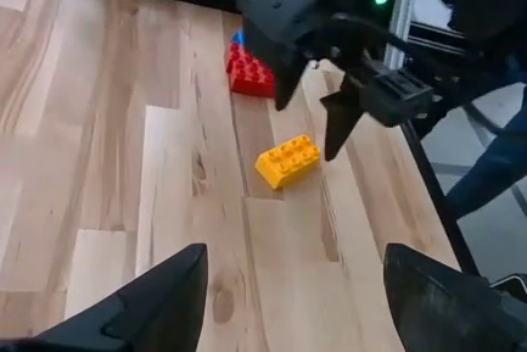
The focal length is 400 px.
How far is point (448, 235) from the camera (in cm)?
41.9
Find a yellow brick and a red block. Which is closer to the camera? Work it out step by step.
Yellow brick: pixel (287, 161), depth ≈ 38.3 cm
Red block: pixel (250, 73), depth ≈ 44.3 cm
Compare the depths: 38.3 < 44.3
Answer: yellow brick
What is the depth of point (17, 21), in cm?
39.9
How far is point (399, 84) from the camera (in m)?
0.278
